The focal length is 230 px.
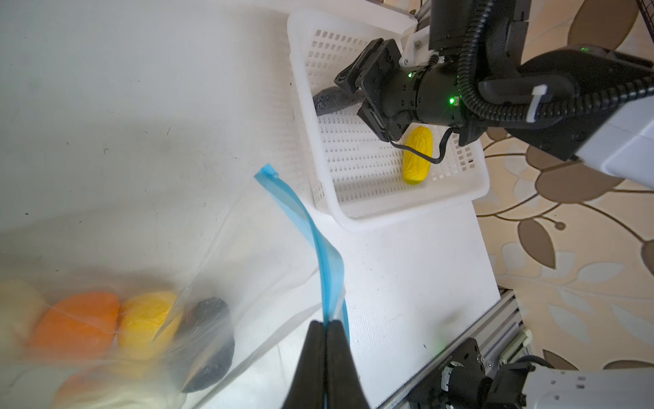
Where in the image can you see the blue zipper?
[300, 215]

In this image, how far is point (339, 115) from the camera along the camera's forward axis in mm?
406

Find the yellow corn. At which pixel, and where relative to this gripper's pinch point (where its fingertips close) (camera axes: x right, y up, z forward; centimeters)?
(416,172), offset (16.6, 10.7, 32.7)

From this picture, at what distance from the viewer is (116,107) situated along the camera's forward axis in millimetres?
256

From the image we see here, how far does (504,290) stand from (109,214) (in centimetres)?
78.6

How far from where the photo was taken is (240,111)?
0.324 meters

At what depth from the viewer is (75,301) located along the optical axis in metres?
0.207

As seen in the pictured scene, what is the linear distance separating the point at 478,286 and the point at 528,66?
473 millimetres

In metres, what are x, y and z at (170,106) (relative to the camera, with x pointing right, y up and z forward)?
(-0.194, 0.114, 0.282)

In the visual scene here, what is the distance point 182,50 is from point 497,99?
0.365 m

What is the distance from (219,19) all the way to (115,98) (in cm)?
18.3

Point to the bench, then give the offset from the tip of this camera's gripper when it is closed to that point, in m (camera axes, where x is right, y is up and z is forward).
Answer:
[106, 106], offset (-0.242, 0.153, 0.157)

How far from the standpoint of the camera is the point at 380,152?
0.440m

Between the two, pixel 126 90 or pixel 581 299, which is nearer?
pixel 126 90

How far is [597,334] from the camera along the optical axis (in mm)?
464

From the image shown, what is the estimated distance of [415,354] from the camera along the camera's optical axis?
38.5 centimetres

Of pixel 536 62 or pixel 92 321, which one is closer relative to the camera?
pixel 536 62

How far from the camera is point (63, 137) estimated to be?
22.9cm

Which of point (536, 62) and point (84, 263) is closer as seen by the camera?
point (536, 62)

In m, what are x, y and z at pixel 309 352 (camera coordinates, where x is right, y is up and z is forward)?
(-0.006, -0.045, 0.075)

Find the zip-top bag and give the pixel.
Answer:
(227,248)
